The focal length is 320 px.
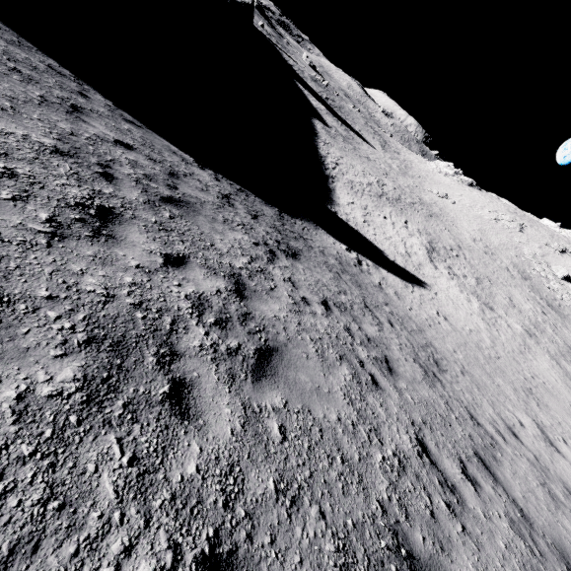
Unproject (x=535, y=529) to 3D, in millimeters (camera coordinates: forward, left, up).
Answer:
(5085, -4118, -4016)

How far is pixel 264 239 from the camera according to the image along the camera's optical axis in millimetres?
8964

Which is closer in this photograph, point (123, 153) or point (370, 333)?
point (123, 153)

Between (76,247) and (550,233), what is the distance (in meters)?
74.6

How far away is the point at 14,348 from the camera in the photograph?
2.11 metres

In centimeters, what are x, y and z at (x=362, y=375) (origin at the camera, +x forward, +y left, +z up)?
(571, -141, -164)

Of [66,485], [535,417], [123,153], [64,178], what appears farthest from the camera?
[535,417]

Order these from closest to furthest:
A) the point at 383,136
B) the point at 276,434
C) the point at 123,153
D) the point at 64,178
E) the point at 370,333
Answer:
the point at 276,434, the point at 64,178, the point at 123,153, the point at 370,333, the point at 383,136

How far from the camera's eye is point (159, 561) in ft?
5.68

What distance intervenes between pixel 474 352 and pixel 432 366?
6788 mm

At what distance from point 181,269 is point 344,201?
24.2m

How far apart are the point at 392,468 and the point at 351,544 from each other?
1512mm

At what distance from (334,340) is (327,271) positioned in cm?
515

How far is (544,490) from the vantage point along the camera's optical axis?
6.78 meters

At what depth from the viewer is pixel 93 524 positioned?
167cm

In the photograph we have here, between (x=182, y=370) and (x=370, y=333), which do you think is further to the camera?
(x=370, y=333)

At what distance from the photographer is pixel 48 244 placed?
3082 millimetres

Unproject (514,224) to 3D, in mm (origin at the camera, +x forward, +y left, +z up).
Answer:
(53103, -38975, 10403)

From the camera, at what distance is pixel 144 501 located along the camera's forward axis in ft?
6.26

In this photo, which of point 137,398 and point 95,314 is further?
point 95,314

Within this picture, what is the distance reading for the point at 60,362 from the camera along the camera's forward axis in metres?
2.25

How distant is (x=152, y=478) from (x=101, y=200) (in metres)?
3.80

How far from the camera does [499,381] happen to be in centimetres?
1317
